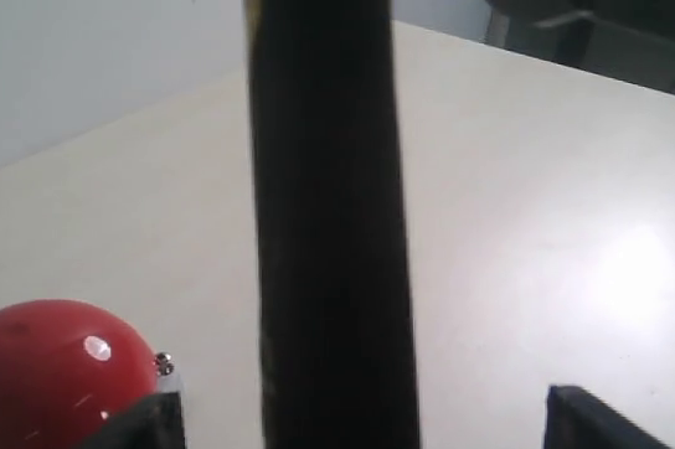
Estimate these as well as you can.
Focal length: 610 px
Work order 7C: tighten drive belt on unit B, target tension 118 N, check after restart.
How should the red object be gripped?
Close the jaws gently around its curved sides, as the smooth surface could slip.
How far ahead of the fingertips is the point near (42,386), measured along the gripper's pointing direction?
9.5 cm from the fingertips.
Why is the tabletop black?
It isn't black; it's pale.
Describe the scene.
A glossy, rounded red object with a small shiny metal piece at its edge sits at the lower left on a pale surface. A dark vertical bar crosses the middle of the view, and dark gripper tips show at the bottom. Bright light reflects off the surface on the right.
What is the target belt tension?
The target belt tension is 118 N.
